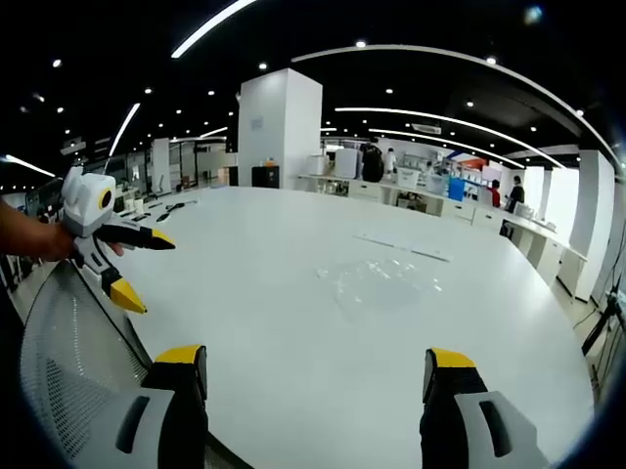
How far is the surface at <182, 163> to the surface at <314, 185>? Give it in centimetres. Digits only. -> 471
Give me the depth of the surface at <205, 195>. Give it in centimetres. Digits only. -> 126
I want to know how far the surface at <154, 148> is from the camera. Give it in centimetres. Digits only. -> 417
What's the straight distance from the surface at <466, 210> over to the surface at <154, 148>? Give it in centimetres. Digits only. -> 729
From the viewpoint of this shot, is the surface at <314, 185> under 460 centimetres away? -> Yes.
